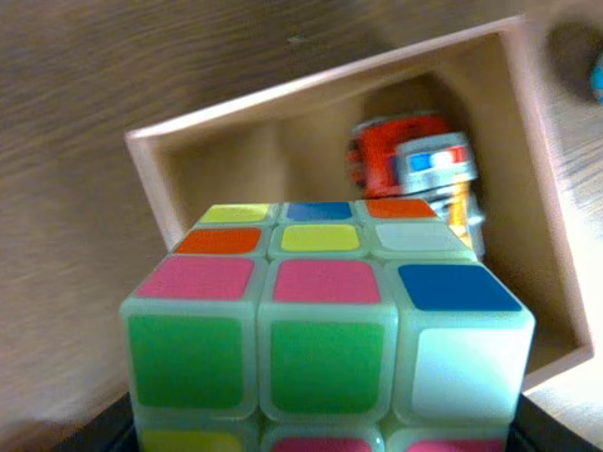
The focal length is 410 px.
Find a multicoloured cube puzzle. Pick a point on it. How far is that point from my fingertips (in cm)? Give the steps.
Where the fingertips would meet: at (322, 371), depth: about 9.5 cm
Multicoloured cube puzzle: at (319, 313), depth: about 5.4 cm
Ahead = object depth - fingertip depth = 5.4 - 9.5 = -4.1 cm
Right of the fingertips: about 0.0 cm
Down from the fingertips: about -2.2 cm
Straight-line distance = sqrt(ahead^2 + right^2 + down^2) = sqrt((-4.1)^2 + 0.0^2 + (-2.2)^2) = 4.7 cm
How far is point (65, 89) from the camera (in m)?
0.246
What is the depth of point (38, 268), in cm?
25.2
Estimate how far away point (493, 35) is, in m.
0.198
